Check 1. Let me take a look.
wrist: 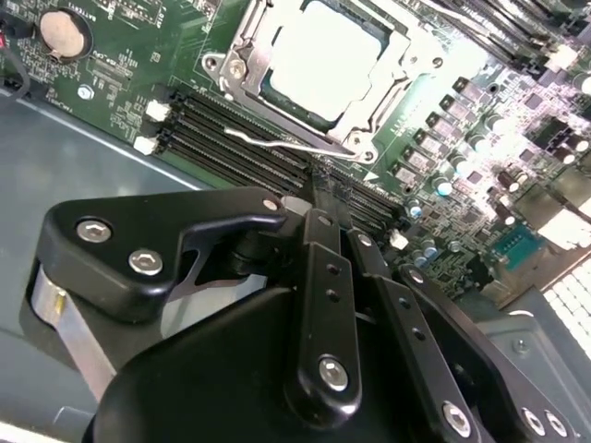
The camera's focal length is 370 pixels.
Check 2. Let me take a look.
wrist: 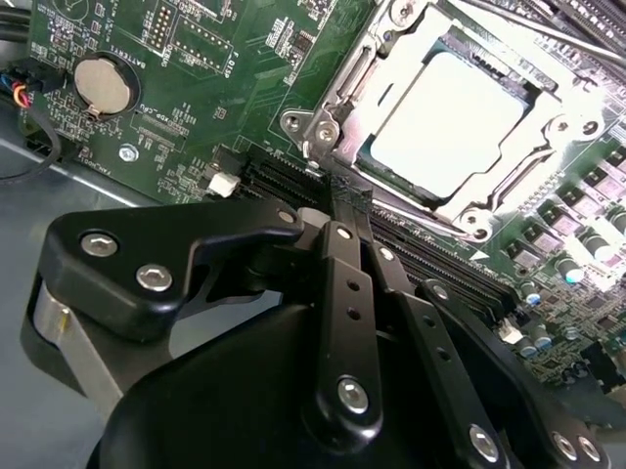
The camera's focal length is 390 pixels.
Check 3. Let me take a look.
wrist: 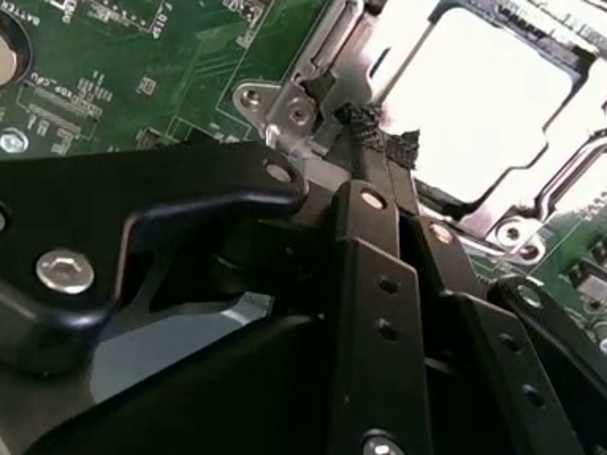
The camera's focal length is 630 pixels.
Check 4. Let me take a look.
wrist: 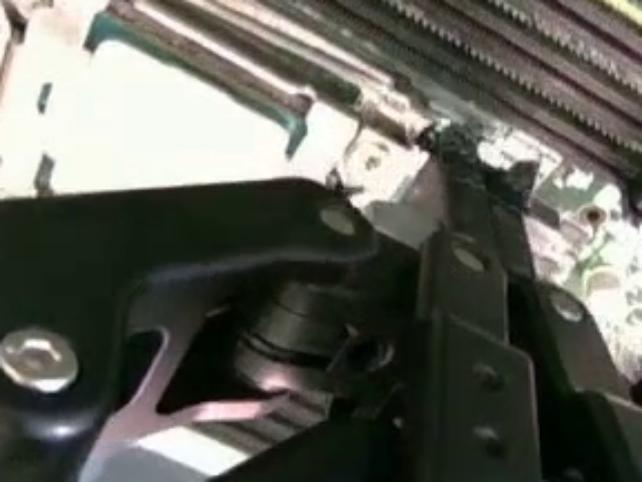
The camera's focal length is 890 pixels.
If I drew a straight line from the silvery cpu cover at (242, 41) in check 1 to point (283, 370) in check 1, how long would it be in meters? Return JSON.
{"value_m": 0.151}
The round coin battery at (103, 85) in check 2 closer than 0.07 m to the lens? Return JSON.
{"value": false}
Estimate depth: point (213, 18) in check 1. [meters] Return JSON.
{"value_m": 0.169}
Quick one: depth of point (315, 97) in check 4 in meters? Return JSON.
{"value_m": 0.163}
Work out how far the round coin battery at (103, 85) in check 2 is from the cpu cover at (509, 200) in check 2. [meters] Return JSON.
{"value_m": 0.161}
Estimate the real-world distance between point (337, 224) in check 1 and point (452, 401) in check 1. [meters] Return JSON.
{"value_m": 0.066}
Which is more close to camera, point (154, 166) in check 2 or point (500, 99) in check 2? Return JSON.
{"value": "point (500, 99) in check 2"}
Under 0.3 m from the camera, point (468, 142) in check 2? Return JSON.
{"value": true}
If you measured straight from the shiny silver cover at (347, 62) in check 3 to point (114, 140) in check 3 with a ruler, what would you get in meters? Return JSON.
{"value_m": 0.070}
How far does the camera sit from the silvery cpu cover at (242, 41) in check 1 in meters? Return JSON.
{"value_m": 0.168}
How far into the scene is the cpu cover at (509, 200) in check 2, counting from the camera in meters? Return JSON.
{"value_m": 0.156}
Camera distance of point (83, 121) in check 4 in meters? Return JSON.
{"value_m": 0.174}
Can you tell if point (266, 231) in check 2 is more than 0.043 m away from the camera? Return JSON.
{"value": true}
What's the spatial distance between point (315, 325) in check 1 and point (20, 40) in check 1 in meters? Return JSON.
{"value_m": 0.207}
